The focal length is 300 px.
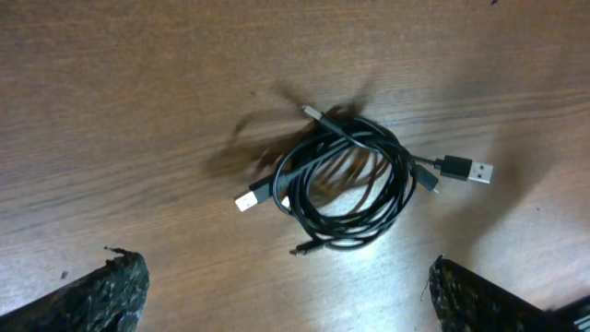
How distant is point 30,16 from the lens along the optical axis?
0.502ft

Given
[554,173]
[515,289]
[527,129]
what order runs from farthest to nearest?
1. [515,289]
2. [554,173]
3. [527,129]

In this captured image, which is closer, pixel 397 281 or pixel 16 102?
pixel 16 102

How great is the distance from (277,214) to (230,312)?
100mm

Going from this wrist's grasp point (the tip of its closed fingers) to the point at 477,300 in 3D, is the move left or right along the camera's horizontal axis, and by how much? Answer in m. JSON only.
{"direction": "right", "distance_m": 0.048}

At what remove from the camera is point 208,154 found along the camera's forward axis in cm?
20.5

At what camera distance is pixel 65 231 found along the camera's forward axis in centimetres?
19.3

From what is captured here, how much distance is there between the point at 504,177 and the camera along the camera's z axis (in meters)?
0.31

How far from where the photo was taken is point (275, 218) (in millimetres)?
239

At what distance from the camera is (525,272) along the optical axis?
0.39 metres

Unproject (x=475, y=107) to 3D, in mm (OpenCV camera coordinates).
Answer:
(160, -53, 266)

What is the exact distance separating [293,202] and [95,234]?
136mm

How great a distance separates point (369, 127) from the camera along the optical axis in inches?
8.73

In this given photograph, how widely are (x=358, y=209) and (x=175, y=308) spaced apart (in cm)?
17.1

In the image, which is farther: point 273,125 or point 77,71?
point 273,125

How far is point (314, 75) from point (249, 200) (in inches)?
3.85

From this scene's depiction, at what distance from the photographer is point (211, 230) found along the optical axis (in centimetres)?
22.6

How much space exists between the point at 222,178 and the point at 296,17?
0.12 meters

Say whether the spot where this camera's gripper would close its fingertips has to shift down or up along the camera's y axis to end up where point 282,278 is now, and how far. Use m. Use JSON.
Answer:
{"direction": "down", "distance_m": 0.065}

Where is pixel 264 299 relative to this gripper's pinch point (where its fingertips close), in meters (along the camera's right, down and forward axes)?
(-0.027, 0.084, 0.169)

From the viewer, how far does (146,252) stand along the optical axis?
21.5 centimetres

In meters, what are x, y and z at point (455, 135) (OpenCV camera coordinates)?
(0.145, -0.028, 0.269)

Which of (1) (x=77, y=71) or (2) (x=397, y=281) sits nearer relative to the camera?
(1) (x=77, y=71)

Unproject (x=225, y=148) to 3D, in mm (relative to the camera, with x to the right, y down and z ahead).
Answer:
(-49, -12, 208)

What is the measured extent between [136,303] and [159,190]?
0.12m

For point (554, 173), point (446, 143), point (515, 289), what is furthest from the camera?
point (515, 289)

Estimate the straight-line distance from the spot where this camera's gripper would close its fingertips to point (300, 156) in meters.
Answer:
0.13
